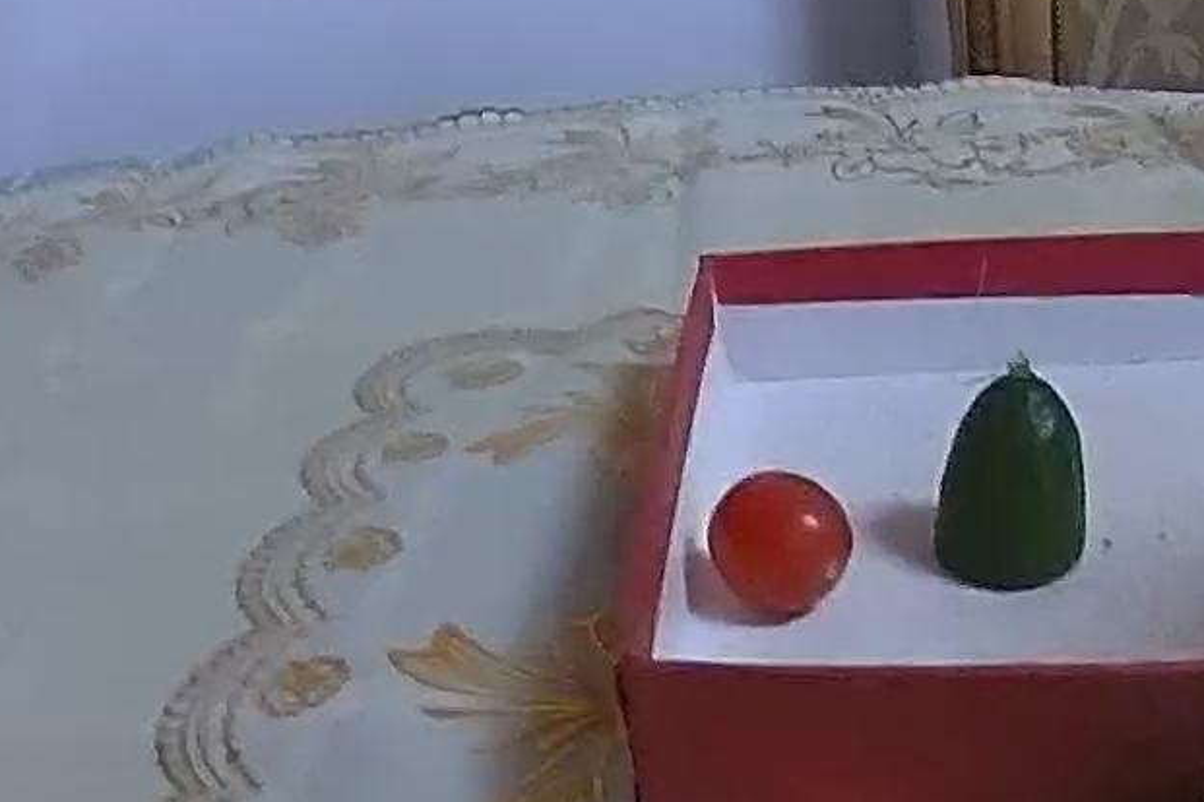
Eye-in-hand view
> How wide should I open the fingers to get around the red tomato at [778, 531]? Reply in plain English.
Somewhere near 1.1 inches.
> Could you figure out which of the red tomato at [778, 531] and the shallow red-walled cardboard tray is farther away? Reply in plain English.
the red tomato
